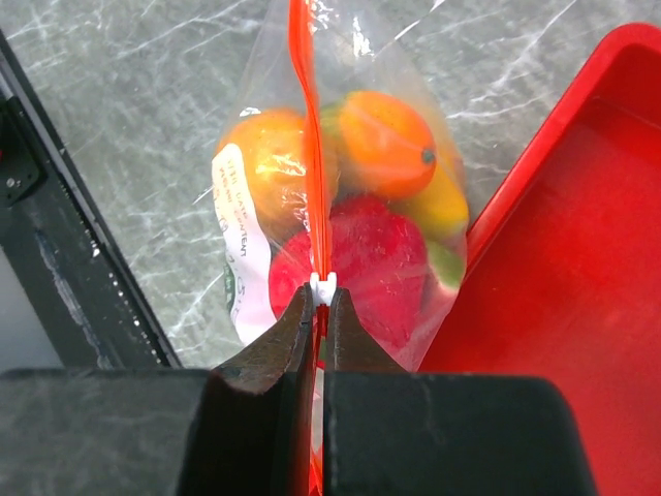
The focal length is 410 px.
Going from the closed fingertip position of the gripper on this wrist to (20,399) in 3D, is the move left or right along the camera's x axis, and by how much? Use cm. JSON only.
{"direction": "left", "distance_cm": 2.0}

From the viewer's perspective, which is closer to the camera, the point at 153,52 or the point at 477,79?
the point at 477,79

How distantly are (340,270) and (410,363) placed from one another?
50mm

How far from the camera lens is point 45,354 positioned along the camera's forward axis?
48.0 centimetres

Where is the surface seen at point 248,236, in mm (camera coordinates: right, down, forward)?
(-41, -4, 185)

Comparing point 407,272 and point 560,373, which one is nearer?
point 407,272

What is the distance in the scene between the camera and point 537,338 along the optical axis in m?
0.33

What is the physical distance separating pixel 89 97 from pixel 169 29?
12.8 centimetres

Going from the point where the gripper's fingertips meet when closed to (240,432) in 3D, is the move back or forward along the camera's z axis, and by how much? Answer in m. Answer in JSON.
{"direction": "back", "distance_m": 0.105}

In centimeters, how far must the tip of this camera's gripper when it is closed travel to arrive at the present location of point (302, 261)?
2.6

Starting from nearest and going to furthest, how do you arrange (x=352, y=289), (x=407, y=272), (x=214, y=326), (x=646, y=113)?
(x=352, y=289), (x=407, y=272), (x=646, y=113), (x=214, y=326)

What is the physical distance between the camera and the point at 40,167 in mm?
482

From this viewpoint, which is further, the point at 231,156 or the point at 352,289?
the point at 231,156

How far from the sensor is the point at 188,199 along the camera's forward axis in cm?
43.0

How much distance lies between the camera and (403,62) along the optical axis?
0.36 metres

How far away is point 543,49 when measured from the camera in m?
0.34

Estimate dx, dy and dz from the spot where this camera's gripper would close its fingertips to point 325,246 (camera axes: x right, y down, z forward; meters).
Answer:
(0.001, -0.018, 0.002)

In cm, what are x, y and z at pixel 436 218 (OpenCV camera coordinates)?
(5.1, -1.4, 21.1)

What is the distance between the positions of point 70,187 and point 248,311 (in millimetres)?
413

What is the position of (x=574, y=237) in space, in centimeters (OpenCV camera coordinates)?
(19.1, -0.7, 32.5)

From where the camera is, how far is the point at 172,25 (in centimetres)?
43.5

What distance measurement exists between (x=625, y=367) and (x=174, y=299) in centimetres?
42.2

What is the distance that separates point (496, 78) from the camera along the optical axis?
34.5 centimetres

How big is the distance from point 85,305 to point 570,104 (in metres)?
0.52

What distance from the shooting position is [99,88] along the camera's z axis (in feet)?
1.52

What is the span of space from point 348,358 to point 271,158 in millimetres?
120

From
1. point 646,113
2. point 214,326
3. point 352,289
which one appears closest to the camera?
point 352,289
